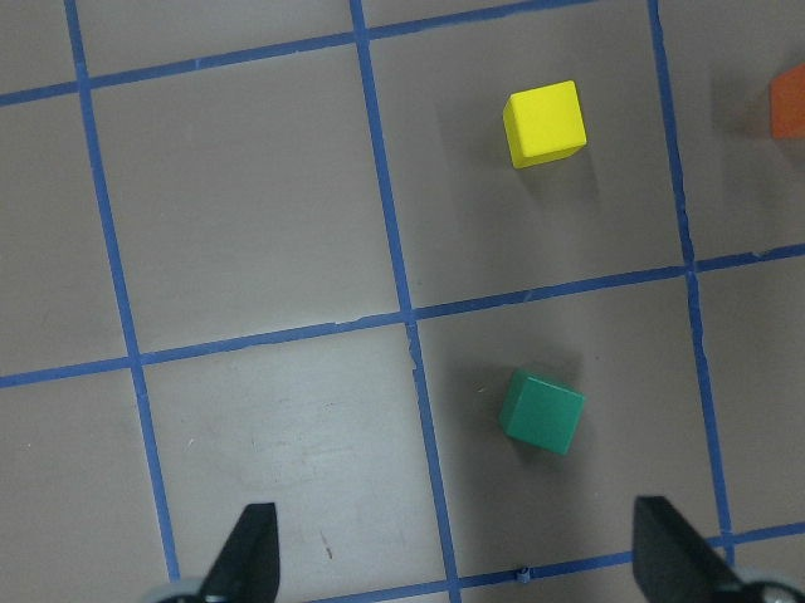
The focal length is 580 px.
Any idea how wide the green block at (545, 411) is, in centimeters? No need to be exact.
6 cm
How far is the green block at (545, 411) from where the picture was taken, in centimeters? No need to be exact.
45 cm
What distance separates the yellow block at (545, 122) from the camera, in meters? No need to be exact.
0.44 m
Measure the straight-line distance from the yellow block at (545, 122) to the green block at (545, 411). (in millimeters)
220 mm
